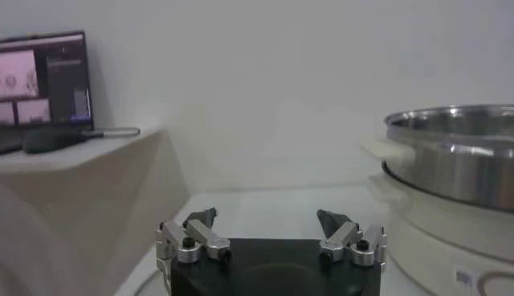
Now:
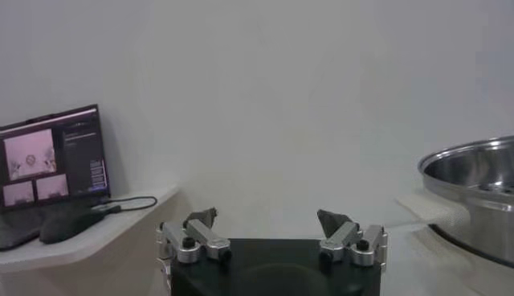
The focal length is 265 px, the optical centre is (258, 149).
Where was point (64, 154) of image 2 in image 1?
[47, 80]
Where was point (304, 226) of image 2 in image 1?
[278, 176]
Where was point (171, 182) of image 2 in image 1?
[155, 121]
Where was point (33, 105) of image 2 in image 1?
[13, 23]
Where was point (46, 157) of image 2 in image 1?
[28, 80]
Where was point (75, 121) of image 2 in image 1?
[61, 46]
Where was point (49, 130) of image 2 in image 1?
[31, 52]
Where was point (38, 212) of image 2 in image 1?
[18, 134]
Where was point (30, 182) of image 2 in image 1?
[10, 104]
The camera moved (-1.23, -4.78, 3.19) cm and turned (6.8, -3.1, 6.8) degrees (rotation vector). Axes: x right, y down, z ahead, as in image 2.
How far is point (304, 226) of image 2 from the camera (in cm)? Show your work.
Match in image 1: (278, 176)
Lens distortion: small
Corrected for the turn = (278, 176) rotated by (-6.8, 3.1, -6.8) degrees = (298, 205)
Parallax in y = 205 - 226 = -21 px
Pixels from centre = 205 - 149 = 56 px
Depth = (focal length * move down - pixels from centre * move ahead) / parallax = (265 * (-4.78) - 56 * 3.19) / (-21) = (-1266.7 - 178.64) / (-21) = -1445.34 / (-21) = 68.8 cm
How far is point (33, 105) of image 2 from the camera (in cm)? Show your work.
Match in image 1: (13, 23)
Lens distortion: small
Corrected for the turn = (13, 23) rotated by (-6.8, 3.1, -6.8) degrees = (37, 90)
Parallax in y = 90 - 105 = -15 px
Pixels from centre = 90 - 149 = -59 px
Depth = (focal length * move down - pixels from centre * move ahead) / parallax = (265 * (-4.78) - (-59) * 3.19) / (-15) = (-1266.7 - (-188.21)) / (-15) = -1078.49 / (-15) = 71.9 cm
